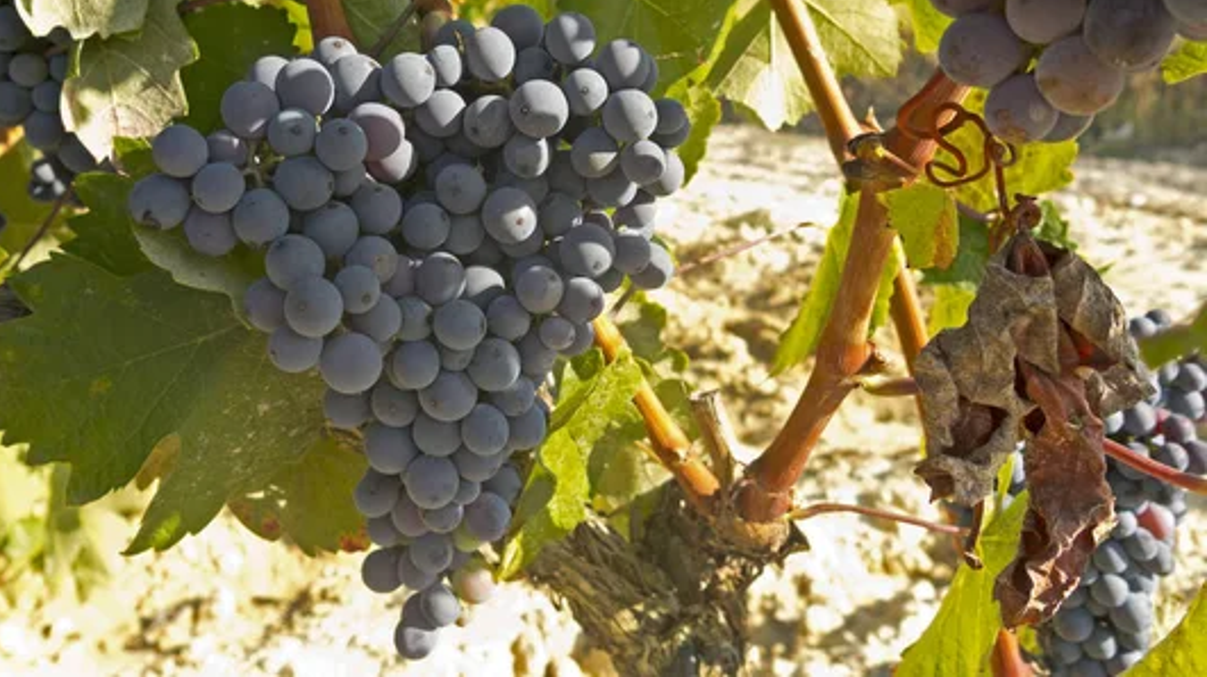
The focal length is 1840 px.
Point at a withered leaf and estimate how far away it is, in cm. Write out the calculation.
Position in the image: (1037, 407)
Opposite edges: (1033, 239), (1033, 621)
Span in the image = 621 - 239 = 382 px
Physical span ≈ 8.2 cm
Depth = focal length × physical span / span in the image = 1840 × 8.2 / 382 = 39.5 cm
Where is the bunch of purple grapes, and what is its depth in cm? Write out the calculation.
Position in the image: (435, 257)
Opposite edges: (398, 648), (458, 21)
Span in the image = √((458 - 398)² + (648 - 21)²) = 630 px
Physical span ≈ 14.4 cm
Depth = focal length × physical span / span in the image = 1840 × 14.4 / 630 = 42.1 cm
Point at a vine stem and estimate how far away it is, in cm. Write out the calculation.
Position in the image: (839, 328)
Opposite edges: (762, 519), (944, 78)
Span in the image = √((944 - 762)² + (519 - 78)²) = 477 px
Physical span ≈ 12.6 cm
Depth = focal length × physical span / span in the image = 1840 × 12.6 / 477 = 48.6 cm
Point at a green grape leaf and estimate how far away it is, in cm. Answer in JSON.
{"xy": [142, 391], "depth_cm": 44.9}
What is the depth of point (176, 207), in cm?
39.8
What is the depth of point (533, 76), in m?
0.423
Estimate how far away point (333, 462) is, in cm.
50.8
